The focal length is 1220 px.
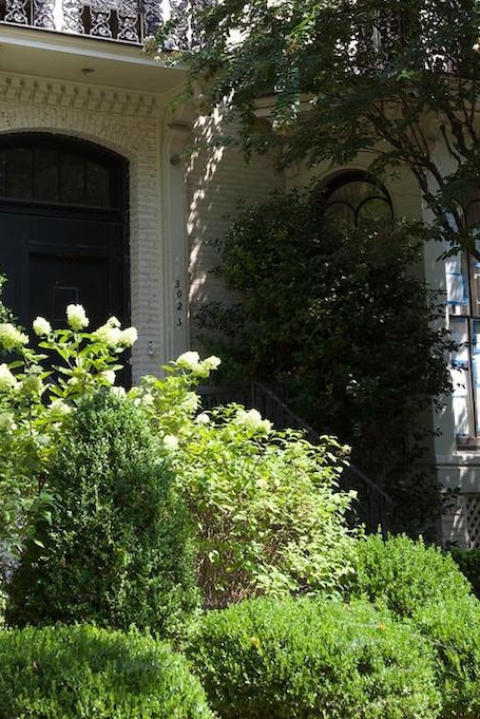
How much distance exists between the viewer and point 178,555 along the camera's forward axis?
552 centimetres

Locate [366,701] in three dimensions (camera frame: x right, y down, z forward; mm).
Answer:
(476, 1298, 4909)

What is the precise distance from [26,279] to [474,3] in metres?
5.24

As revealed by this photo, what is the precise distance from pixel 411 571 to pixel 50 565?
195 centimetres

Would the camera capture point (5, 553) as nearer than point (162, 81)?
Yes

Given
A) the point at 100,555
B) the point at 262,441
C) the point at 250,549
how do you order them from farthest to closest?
the point at 262,441
the point at 250,549
the point at 100,555

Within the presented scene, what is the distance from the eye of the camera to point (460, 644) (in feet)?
18.0

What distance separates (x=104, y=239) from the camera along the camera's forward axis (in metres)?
13.0

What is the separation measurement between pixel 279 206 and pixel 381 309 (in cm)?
160

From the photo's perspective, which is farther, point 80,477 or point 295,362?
point 295,362

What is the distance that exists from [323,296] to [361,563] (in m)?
5.83

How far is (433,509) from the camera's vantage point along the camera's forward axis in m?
12.5

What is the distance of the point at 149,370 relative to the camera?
12851 millimetres

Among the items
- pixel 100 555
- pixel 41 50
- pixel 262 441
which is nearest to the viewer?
pixel 100 555

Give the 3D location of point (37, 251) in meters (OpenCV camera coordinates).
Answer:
(-2.11, -1.11, 12.54)

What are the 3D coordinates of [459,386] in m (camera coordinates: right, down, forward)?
(2.36, 0.28, 13.54)

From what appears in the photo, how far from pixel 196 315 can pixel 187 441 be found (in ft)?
20.6

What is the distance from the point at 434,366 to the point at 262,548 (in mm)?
6063

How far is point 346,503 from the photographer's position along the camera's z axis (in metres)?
6.97

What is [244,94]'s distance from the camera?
11.1 m

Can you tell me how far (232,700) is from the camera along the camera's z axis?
494 centimetres

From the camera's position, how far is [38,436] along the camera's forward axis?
19.4 ft

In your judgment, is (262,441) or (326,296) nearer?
(262,441)
